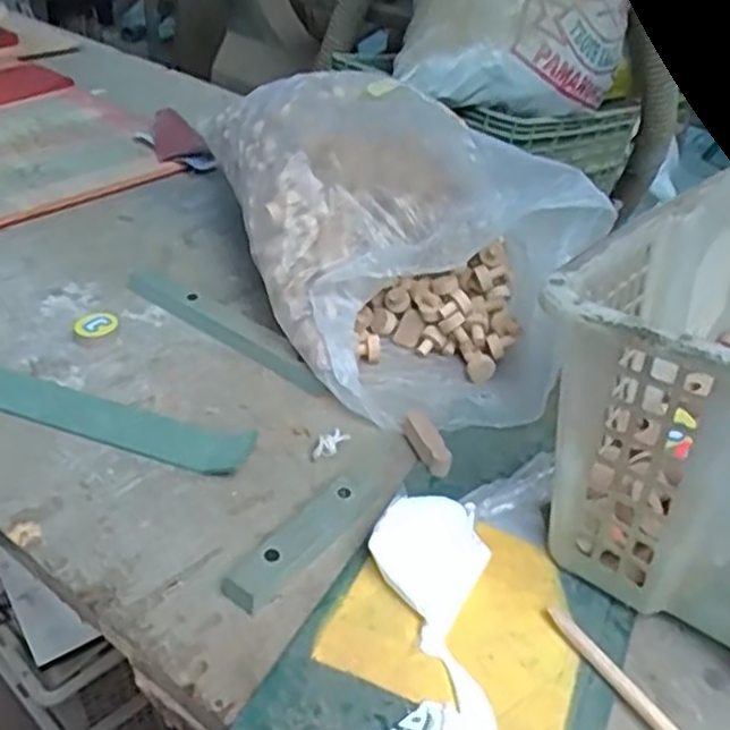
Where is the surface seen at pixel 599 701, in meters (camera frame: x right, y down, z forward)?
(0.110, 0.158, 0.368)

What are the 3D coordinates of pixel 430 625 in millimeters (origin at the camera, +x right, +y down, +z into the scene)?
(32, 129, 388)

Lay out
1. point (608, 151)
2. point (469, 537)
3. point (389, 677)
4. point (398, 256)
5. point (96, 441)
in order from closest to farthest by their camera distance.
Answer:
point (389, 677) → point (469, 537) → point (96, 441) → point (398, 256) → point (608, 151)

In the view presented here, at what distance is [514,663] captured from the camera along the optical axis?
38.0cm

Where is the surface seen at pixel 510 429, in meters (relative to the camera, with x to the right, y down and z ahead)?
(0.095, 0.042, 0.510)

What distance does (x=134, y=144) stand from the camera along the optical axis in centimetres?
82.7

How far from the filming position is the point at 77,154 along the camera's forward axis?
79.5 centimetres

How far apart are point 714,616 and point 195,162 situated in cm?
62.3

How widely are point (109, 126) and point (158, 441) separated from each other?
1.669ft

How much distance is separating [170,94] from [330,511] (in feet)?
2.828

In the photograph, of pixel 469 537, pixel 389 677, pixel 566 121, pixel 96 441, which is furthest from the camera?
pixel 566 121

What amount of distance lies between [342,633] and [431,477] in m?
0.121

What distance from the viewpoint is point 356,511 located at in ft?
1.447

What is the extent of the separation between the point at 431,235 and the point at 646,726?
0.323 m

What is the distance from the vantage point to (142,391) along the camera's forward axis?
1.709 feet

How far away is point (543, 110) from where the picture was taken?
123.9 cm

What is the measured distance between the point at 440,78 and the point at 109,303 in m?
0.745

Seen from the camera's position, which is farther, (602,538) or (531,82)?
(531,82)

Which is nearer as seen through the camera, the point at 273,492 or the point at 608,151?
the point at 273,492

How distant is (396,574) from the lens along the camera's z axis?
400 millimetres

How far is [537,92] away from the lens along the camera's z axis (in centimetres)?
120.2

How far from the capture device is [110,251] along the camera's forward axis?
2.194 ft
